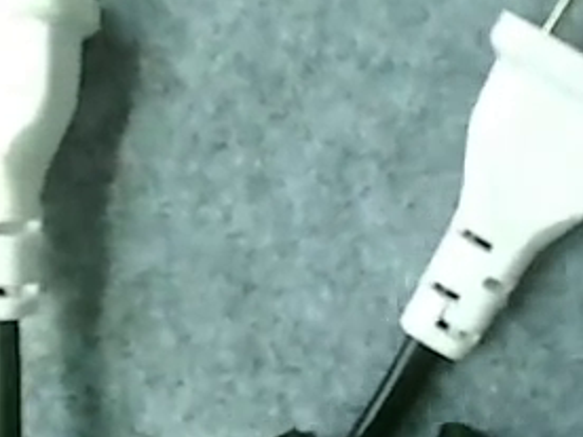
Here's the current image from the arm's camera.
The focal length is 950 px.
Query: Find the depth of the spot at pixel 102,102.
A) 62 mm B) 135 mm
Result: B
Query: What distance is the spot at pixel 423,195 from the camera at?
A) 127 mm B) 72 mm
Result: A
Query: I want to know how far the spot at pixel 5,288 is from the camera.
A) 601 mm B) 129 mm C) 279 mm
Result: B
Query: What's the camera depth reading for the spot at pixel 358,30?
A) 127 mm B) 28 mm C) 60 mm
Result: A
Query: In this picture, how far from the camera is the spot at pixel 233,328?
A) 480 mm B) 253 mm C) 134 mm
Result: C
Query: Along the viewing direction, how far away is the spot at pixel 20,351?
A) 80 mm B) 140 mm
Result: B
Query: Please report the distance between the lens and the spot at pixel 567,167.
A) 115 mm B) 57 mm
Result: A
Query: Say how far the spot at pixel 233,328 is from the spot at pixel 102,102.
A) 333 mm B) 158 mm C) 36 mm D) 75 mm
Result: C
